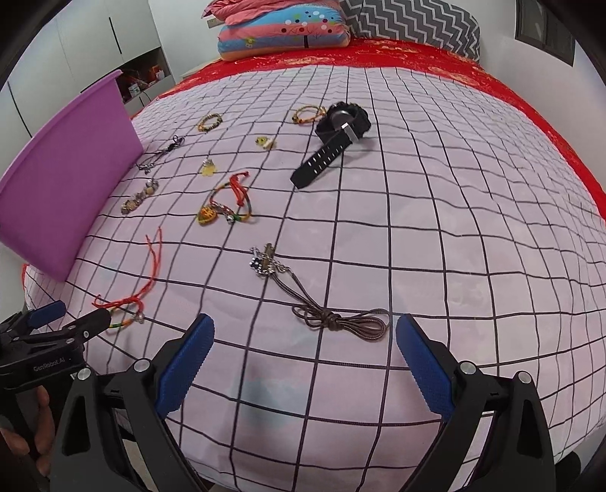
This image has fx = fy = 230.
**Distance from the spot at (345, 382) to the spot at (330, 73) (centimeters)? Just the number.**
65.1

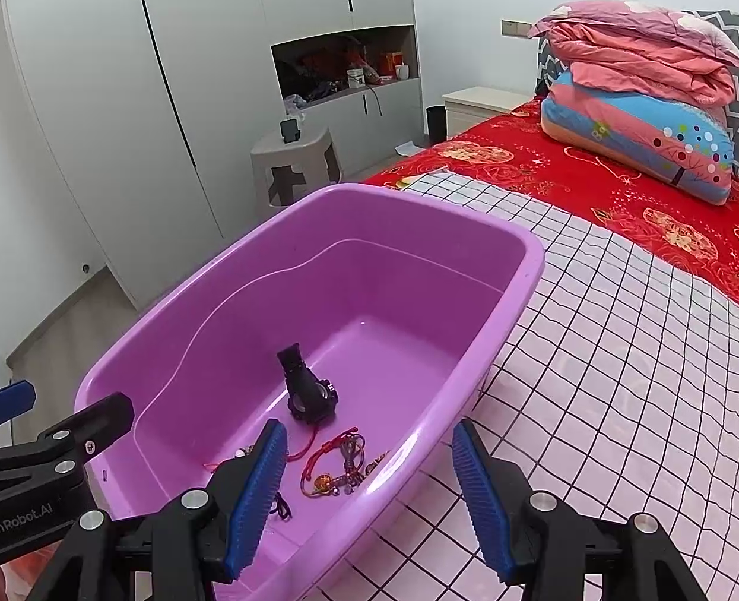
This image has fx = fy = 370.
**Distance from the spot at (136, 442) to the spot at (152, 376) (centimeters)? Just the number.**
6.3

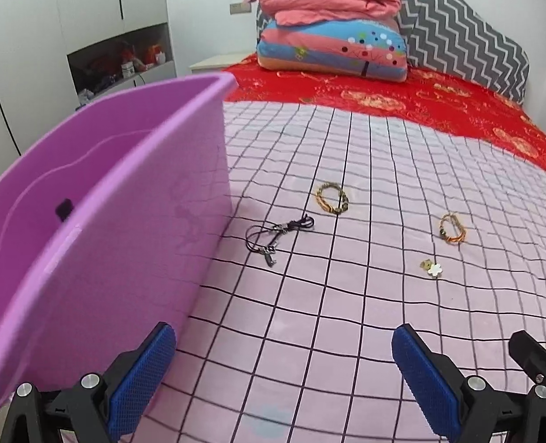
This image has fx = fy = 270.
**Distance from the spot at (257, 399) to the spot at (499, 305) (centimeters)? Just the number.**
31.6

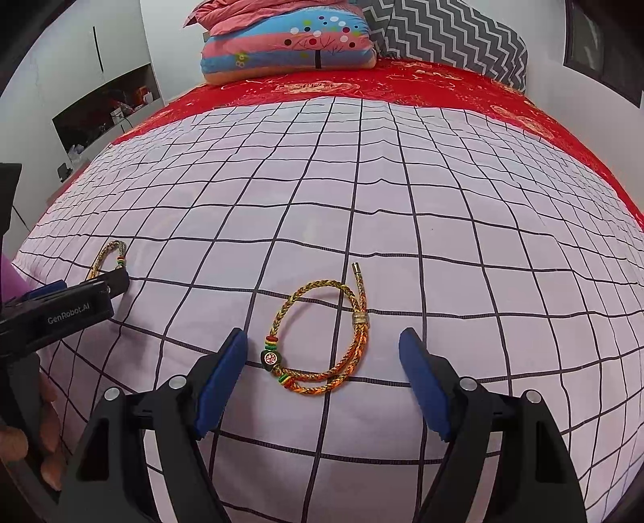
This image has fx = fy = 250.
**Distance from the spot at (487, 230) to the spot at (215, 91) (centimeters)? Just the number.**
89.8

